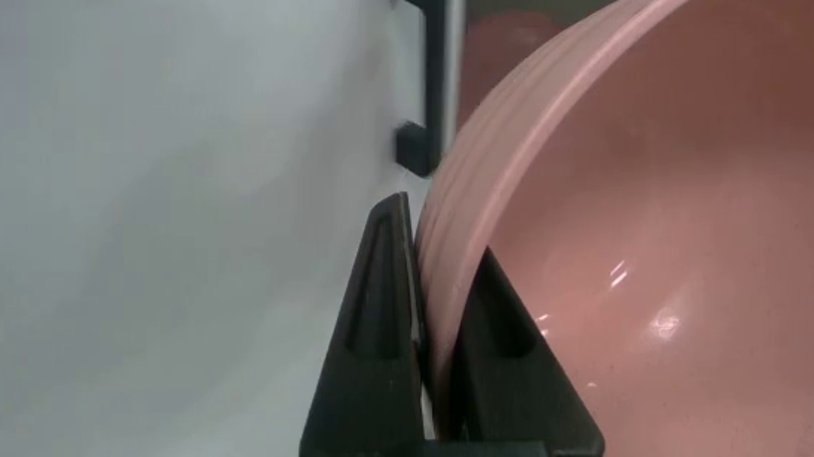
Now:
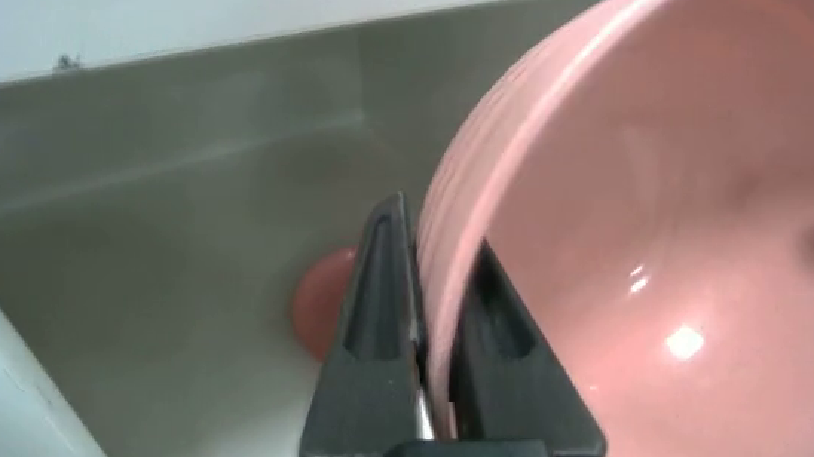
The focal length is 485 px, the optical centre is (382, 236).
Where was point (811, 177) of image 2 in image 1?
out of view
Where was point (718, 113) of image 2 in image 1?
out of view
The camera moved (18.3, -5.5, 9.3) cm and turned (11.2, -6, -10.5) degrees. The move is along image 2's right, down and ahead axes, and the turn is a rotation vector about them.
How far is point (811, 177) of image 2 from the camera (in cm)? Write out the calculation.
Same point in image 1: out of view, so can't triangulate
Estimated depth ≈ 14.6 cm
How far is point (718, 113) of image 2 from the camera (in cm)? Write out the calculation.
Same point in image 1: out of view, so can't triangulate
Estimated depth ≈ 14.5 cm
